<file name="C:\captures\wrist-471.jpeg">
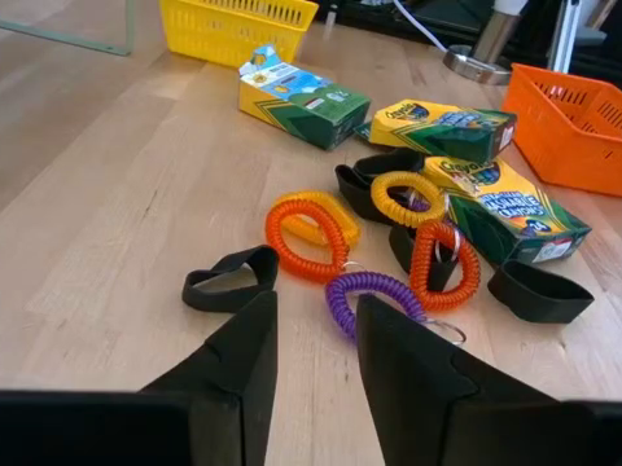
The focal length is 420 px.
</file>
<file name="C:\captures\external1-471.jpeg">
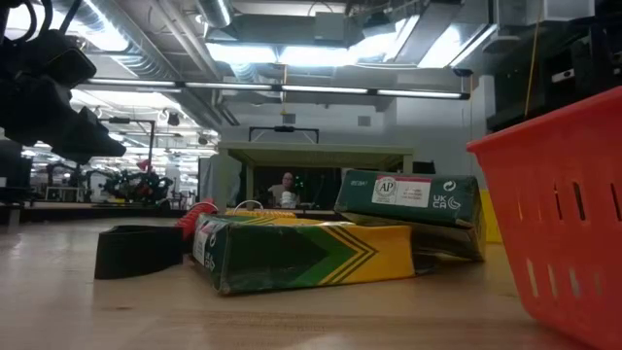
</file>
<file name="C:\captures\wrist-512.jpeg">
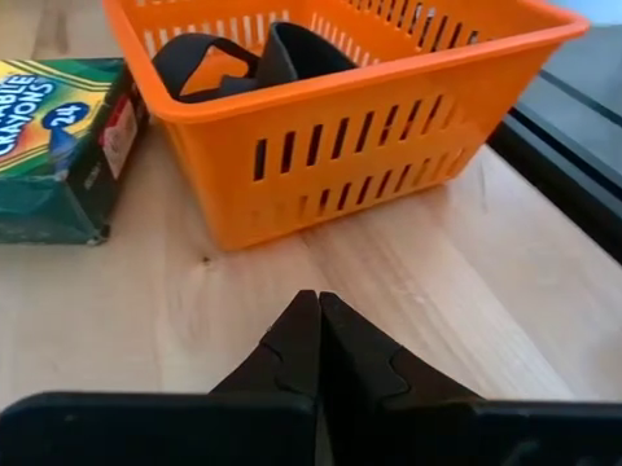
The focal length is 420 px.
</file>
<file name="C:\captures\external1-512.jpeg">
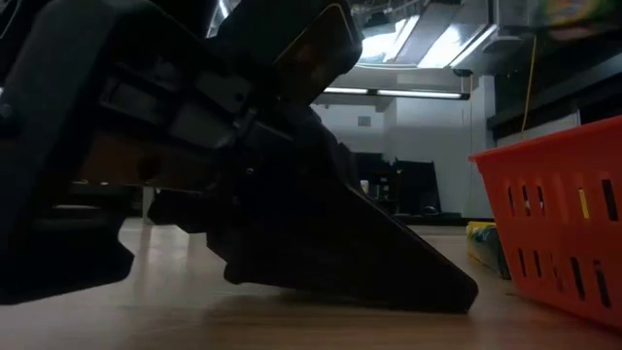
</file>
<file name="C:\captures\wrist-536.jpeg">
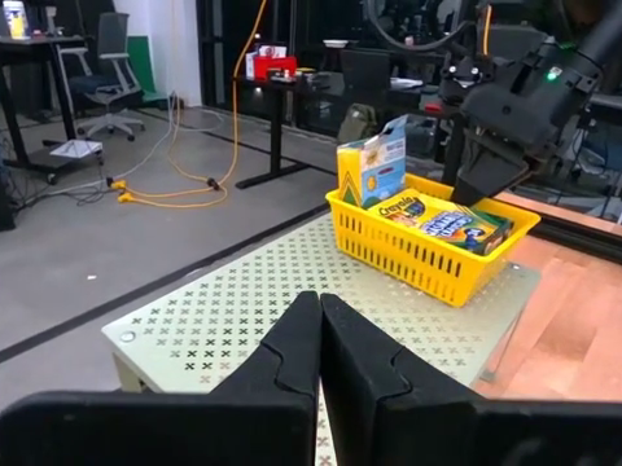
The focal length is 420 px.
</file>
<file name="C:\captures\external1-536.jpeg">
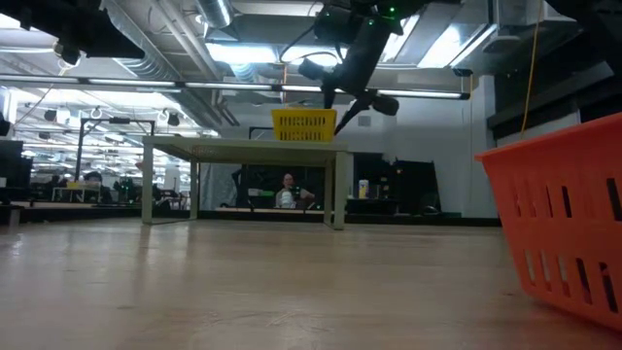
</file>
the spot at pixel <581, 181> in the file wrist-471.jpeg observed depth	18.4 inches
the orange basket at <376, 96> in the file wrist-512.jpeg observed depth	5.0 inches
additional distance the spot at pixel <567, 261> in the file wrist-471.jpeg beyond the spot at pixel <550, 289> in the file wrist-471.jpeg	2.3 inches
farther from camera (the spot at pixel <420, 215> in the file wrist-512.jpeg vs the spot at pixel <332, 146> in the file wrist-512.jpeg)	the spot at pixel <420, 215> in the file wrist-512.jpeg
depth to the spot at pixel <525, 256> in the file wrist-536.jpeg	25.4 inches
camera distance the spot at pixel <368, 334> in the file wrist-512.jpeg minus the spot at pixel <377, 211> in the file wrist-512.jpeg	-4.5 inches
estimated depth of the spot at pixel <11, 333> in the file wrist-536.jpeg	47.5 inches
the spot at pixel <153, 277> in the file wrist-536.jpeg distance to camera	59.4 inches
